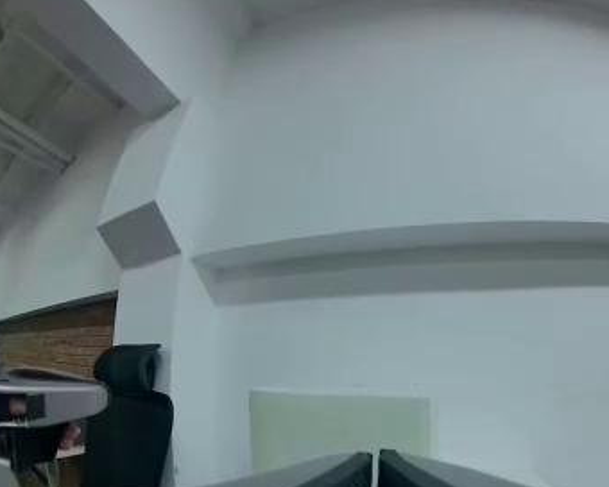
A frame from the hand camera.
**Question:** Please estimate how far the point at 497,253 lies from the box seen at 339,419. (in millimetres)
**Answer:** That's roughly 772 millimetres.

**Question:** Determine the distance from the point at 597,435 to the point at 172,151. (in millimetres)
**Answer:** Roughly 1740 millimetres in a straight line.

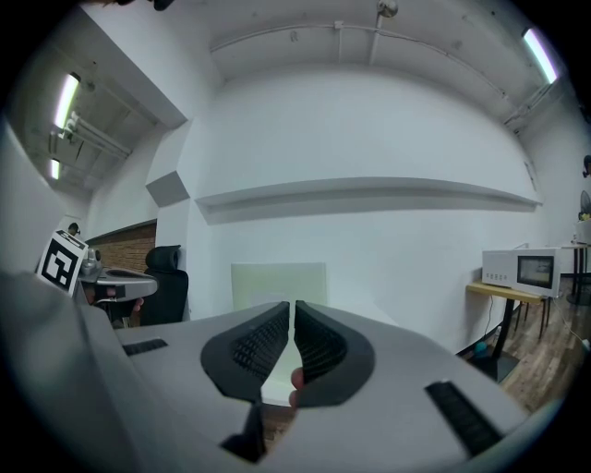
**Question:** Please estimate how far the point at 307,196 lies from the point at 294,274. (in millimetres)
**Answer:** That's roughly 690 millimetres.

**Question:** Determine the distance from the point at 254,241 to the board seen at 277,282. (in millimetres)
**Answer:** Roughly 643 millimetres in a straight line.

